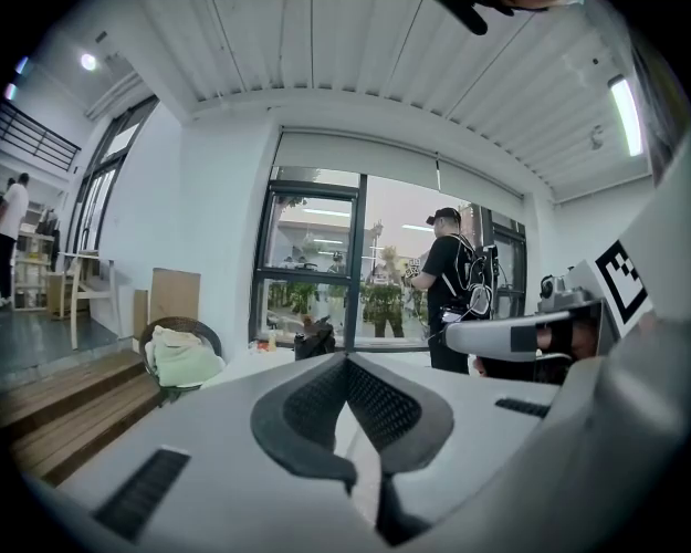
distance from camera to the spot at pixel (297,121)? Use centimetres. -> Looks like 133.2 centimetres.
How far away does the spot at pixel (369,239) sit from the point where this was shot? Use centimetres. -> The depth is 158.2 centimetres.
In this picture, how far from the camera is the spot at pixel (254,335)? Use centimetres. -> 144.5 centimetres, roughly.
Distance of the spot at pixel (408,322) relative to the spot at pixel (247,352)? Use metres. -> Roughly 1.562 metres.
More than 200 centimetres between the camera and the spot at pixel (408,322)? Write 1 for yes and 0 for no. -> 0
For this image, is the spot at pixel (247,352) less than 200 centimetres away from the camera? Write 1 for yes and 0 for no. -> 1
